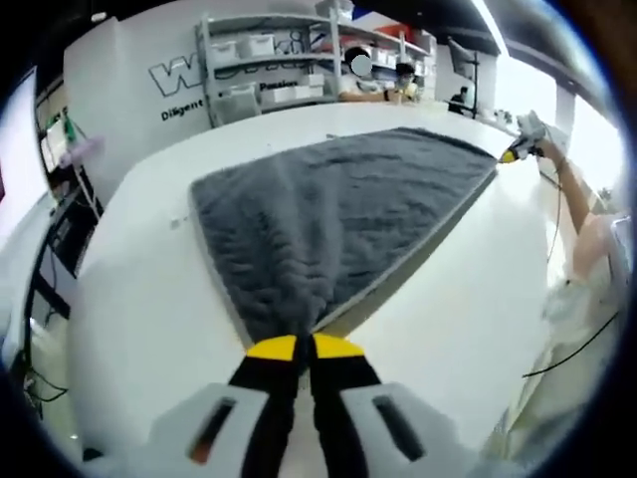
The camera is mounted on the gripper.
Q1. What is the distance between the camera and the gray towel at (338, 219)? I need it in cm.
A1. 20.8 cm

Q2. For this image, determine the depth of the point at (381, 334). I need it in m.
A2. 0.136 m

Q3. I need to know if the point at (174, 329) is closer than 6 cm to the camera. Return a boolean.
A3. False

